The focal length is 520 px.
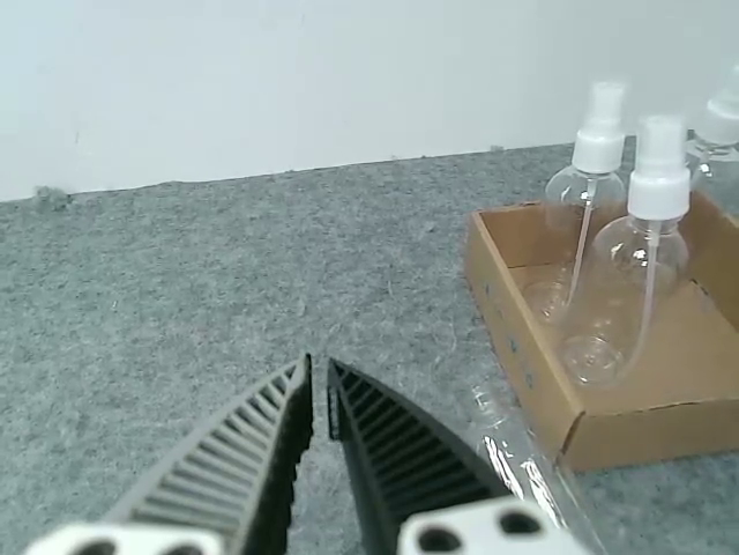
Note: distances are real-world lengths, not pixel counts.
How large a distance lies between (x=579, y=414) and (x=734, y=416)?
0.087m

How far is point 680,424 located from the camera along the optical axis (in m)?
0.283

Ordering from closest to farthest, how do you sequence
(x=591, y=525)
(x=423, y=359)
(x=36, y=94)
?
(x=591, y=525) < (x=423, y=359) < (x=36, y=94)

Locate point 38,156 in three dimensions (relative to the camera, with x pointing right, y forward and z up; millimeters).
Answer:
(-352, 558, 132)

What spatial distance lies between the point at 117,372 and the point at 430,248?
0.272 m

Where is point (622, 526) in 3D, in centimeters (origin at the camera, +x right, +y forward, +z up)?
(13.3, 27.2, -12.8)

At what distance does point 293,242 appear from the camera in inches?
18.98

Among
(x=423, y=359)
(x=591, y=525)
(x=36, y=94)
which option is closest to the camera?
(x=591, y=525)

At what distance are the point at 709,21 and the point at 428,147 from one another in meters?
0.313

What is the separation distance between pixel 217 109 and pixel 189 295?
226mm

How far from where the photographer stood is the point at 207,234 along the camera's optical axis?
49.5 centimetres

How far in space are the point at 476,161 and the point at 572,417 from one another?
1.186 feet

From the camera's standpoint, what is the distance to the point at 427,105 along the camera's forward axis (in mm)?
570

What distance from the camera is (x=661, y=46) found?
54.9cm

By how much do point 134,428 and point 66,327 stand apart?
0.121 meters

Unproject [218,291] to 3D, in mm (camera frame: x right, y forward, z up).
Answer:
(-125, 436, -9)

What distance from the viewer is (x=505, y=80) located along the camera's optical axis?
558 millimetres

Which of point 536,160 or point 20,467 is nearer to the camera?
point 20,467

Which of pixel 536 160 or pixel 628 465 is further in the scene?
pixel 536 160

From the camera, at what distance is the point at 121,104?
1.762 feet

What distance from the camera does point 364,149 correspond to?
0.594 meters

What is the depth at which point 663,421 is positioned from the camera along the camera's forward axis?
27.9 cm

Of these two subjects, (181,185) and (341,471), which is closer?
(341,471)
